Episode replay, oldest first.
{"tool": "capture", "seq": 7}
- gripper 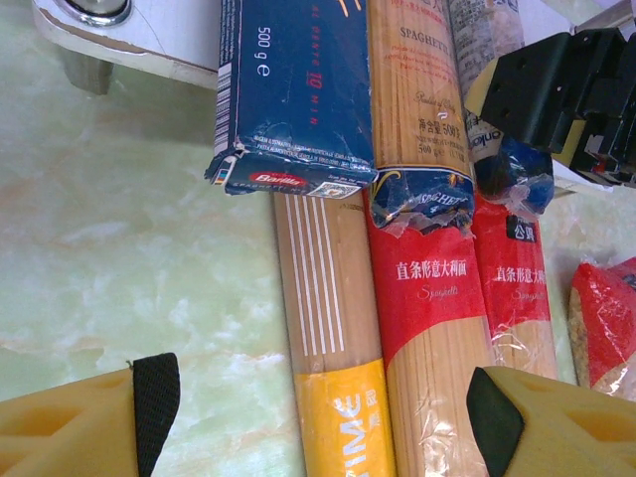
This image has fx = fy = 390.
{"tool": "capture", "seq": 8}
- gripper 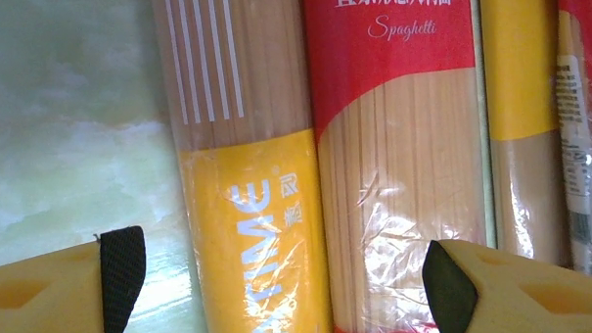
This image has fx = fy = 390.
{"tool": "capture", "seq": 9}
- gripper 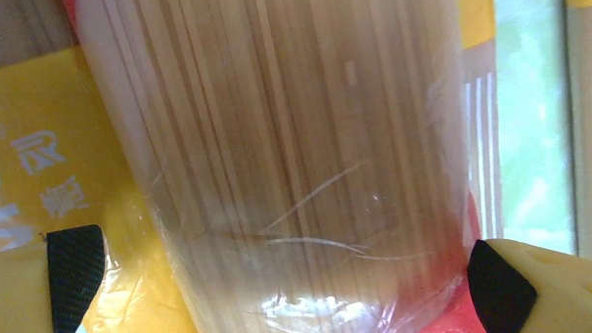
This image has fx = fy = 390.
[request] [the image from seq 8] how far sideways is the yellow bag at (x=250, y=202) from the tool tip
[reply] left: 1.3 centimetres
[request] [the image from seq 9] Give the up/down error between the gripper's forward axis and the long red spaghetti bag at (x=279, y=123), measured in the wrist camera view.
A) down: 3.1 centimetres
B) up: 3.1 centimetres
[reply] B
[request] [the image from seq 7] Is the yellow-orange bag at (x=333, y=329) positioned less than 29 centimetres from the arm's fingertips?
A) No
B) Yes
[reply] B
